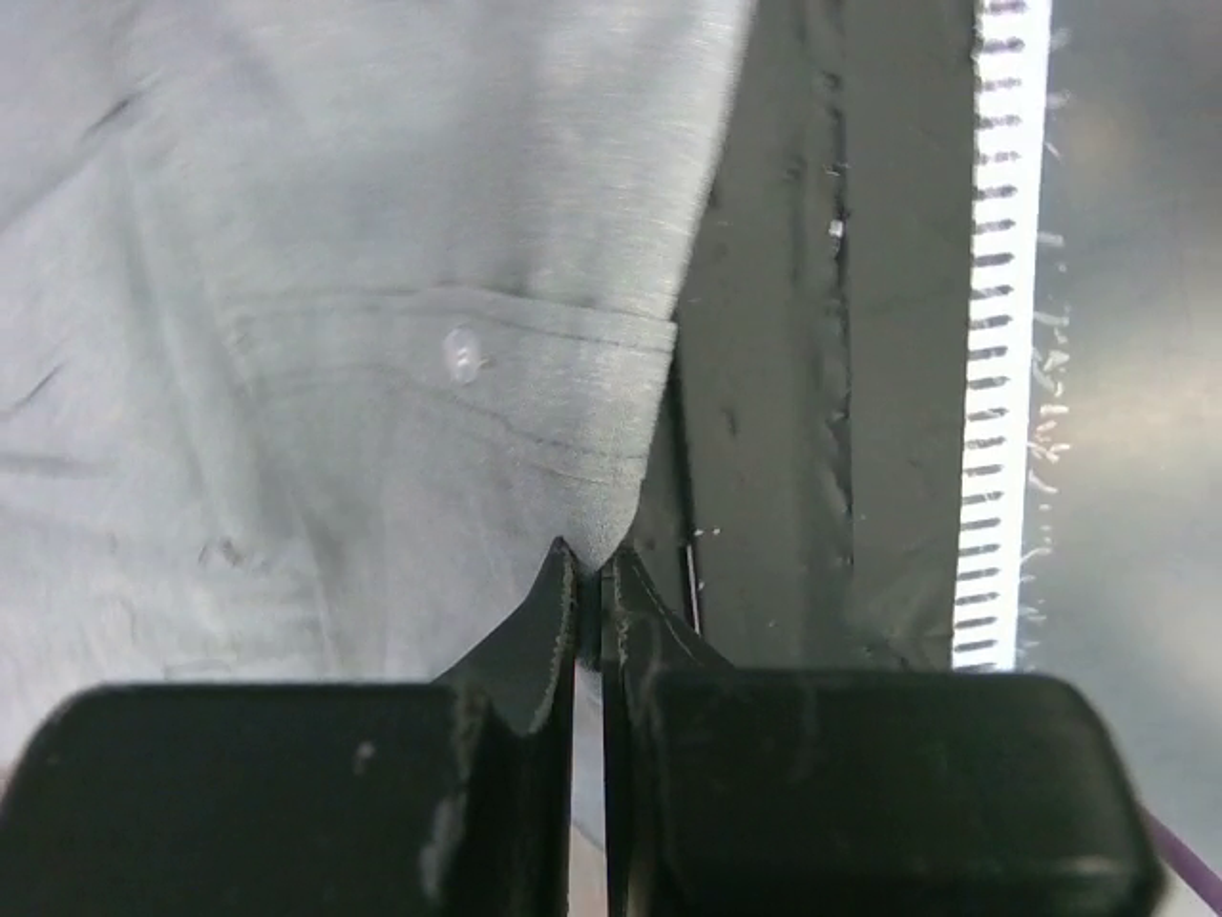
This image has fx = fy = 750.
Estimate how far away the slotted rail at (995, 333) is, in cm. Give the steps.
True size ≈ 2.3 cm
Edges: (968, 332), (1031, 335)
Size in pixels = √((1031 − 968)² + (335 − 332)²) = 63 px
Depth = focal length × true size ÷ size in pixels = 750 × 2.3 ÷ 63 = 27.4 cm
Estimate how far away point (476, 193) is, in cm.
23.4
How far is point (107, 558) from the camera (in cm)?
26.3
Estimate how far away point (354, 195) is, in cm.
23.4
